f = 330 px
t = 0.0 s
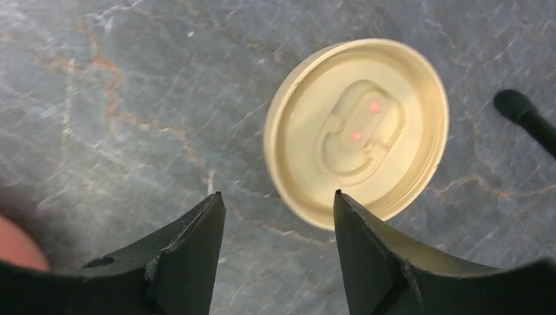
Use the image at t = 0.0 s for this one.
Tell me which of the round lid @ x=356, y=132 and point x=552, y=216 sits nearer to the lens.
the round lid @ x=356, y=132
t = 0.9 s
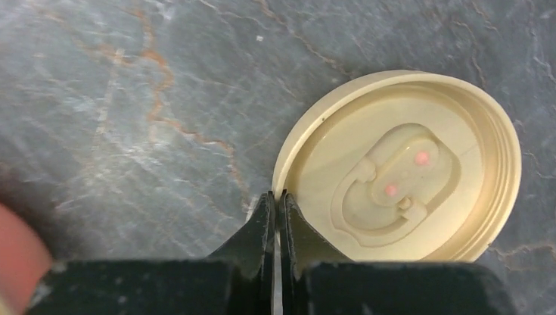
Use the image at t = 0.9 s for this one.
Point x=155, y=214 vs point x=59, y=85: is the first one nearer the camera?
no
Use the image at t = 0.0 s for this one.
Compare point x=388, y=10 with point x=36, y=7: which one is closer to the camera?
point x=36, y=7
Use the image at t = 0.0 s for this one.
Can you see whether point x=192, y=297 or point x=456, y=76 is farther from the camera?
point x=456, y=76
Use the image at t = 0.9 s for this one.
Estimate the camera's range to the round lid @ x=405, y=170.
about 6.1 inches
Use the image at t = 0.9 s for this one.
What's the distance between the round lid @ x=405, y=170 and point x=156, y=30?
about 5.0 inches
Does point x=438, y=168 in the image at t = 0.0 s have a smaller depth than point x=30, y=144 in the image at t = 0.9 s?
no
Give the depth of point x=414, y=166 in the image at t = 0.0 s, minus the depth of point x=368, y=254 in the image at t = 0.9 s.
1.9 inches
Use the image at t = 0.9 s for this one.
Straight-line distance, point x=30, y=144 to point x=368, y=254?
about 6.5 inches
